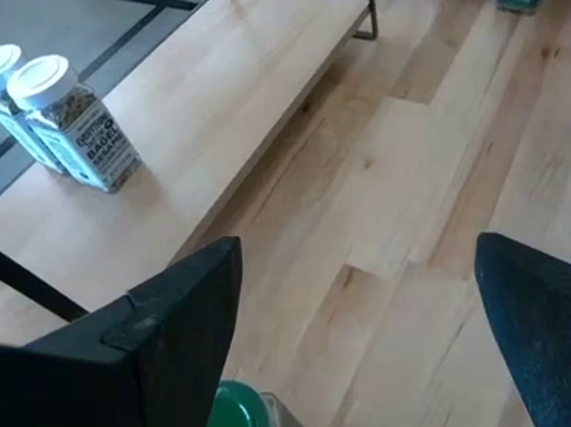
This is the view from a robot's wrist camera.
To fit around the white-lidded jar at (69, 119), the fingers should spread 53 mm.
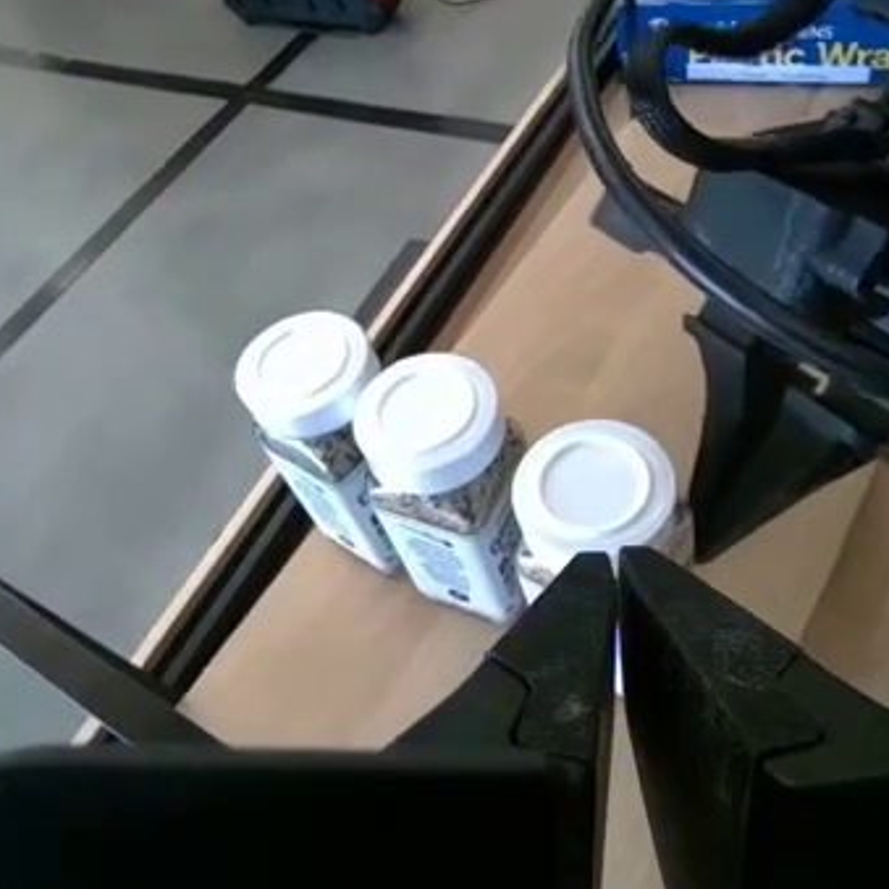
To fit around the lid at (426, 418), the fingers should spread 41 mm.
